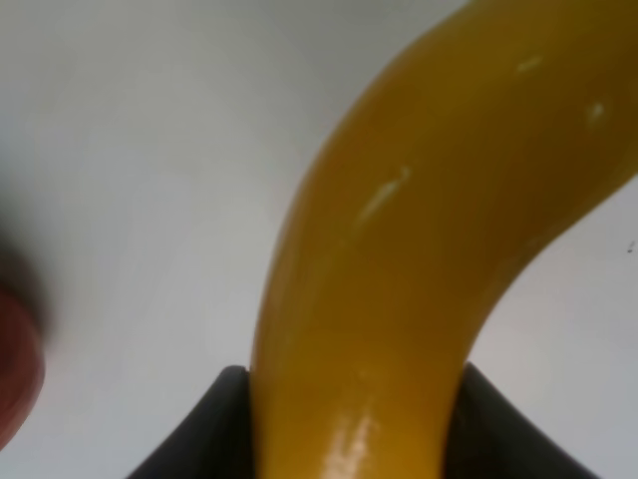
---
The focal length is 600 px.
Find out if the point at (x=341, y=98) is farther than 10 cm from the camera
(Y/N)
Y

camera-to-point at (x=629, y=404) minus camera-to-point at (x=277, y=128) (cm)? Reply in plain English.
The point at (x=629, y=404) is 3.2 cm farther back.

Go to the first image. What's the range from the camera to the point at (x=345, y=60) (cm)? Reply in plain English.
It's 19.3 cm away.

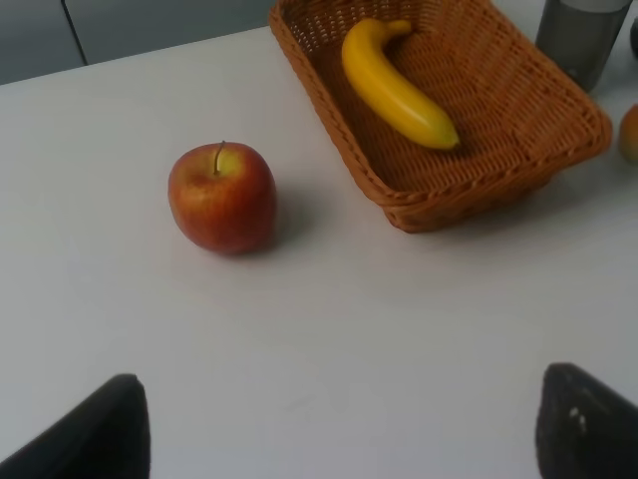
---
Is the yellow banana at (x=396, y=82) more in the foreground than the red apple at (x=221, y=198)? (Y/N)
N

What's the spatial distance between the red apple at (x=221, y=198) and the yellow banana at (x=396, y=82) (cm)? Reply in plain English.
20.0 cm or so.

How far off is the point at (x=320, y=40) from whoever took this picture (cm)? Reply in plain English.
The depth is 61.4 cm.

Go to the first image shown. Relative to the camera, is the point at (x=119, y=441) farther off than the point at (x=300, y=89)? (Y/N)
Y

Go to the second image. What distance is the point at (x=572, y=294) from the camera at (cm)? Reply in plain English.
I'd estimate 44.9 cm.

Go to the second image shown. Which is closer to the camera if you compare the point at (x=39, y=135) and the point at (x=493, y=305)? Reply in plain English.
That would be the point at (x=493, y=305).

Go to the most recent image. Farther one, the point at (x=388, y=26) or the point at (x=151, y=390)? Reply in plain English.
My answer is the point at (x=388, y=26).

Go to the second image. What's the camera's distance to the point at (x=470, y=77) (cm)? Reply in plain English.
Depth: 58.3 cm.

